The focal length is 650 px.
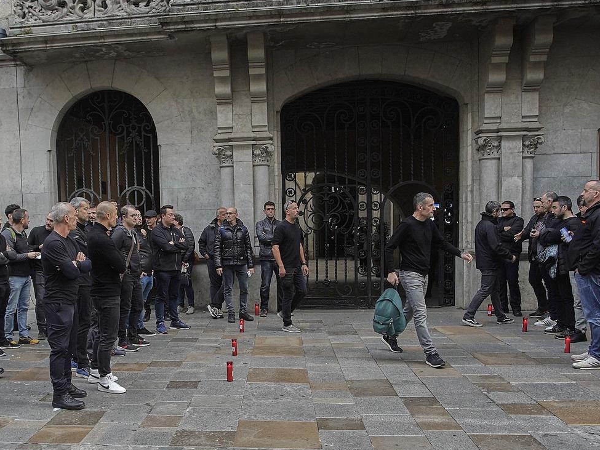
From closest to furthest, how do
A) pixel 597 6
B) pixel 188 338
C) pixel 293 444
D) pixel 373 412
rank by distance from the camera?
pixel 293 444, pixel 373 412, pixel 188 338, pixel 597 6

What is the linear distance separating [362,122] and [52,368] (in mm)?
9796

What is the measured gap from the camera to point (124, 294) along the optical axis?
9.08m

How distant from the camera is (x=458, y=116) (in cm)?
1425

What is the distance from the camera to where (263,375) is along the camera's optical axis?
7464 millimetres

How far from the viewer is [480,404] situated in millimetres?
6395

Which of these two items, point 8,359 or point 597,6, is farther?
point 597,6

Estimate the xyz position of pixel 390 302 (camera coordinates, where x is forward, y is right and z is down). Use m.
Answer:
(8.43, 1.12, 1.01)

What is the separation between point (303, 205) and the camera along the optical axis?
550 inches

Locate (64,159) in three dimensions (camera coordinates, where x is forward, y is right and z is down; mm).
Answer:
(14098, -5282, -1476)

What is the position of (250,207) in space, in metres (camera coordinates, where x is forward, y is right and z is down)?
(13.19, -1.04, -0.34)

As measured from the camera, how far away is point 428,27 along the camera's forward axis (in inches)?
503

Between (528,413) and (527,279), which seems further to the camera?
(527,279)

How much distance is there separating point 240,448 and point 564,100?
11095 mm

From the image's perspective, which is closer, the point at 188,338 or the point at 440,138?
the point at 188,338

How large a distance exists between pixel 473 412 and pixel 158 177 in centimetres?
969

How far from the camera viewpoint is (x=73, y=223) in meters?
6.39

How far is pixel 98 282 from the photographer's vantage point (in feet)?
22.2

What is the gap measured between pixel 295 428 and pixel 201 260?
24.7ft

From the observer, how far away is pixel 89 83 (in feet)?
44.3

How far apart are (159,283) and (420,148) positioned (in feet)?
22.8

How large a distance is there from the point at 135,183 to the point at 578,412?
10.3 m

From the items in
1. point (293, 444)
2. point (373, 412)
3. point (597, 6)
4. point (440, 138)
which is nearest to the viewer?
point (293, 444)
